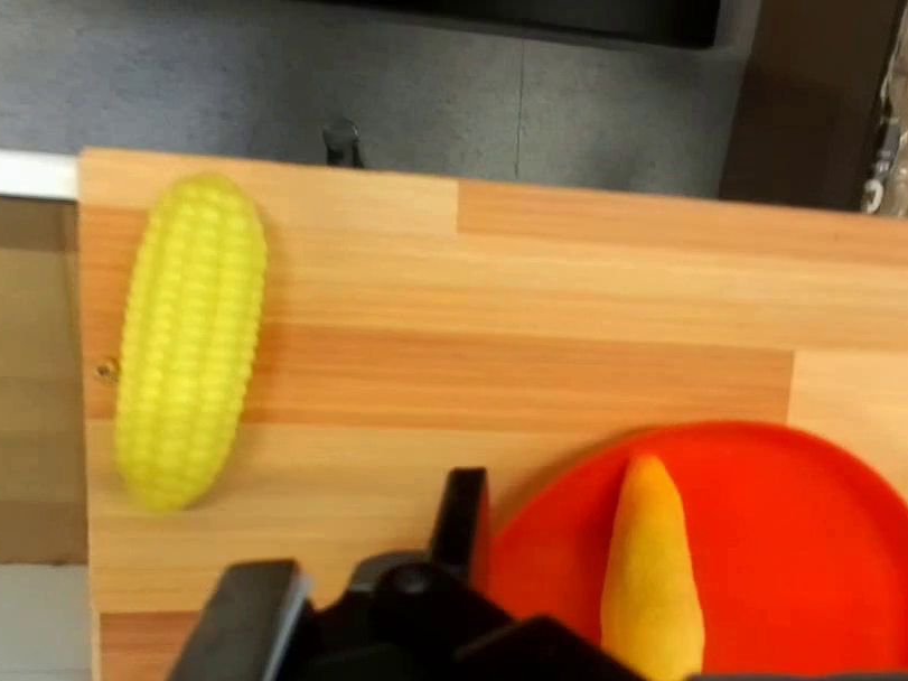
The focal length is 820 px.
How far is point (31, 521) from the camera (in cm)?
34.3
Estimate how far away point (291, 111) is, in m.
0.830
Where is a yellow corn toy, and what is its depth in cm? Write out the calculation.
Pixel: (189, 342)
Edge pixels: (162, 511), (214, 174)
Size in the image = √((214 - 162)² + (511 - 174)²) = 341 px
Real size ≈ 9.4 cm
Distance from the camera = focal length · real size / size in the image = 820 · 9.4 / 341 = 22.6 cm
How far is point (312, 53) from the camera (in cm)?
82.5
